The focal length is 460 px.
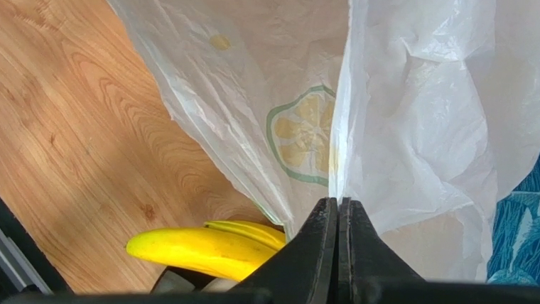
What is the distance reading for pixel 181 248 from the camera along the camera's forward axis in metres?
0.318

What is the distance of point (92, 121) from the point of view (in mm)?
461

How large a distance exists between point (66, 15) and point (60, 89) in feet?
0.239

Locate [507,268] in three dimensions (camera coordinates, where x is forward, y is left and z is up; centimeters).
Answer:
(29.6, -16.5, -8.1)

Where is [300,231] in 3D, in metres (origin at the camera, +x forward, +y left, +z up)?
(0.112, -0.008, -0.020)

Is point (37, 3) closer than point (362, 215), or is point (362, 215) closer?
point (362, 215)

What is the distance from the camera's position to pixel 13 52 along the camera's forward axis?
1.658 feet

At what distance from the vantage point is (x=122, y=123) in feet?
1.462

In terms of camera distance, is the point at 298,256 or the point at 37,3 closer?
the point at 298,256

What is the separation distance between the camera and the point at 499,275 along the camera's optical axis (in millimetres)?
297

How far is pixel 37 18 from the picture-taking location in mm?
494

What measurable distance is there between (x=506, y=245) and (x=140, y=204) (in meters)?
0.312

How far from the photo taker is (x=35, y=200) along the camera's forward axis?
487mm

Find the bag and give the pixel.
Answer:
[443, 62]

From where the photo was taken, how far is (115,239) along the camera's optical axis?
0.446 m

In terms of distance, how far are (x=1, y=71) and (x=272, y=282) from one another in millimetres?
519

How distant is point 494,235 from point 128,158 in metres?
0.322

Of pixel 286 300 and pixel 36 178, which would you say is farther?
pixel 36 178
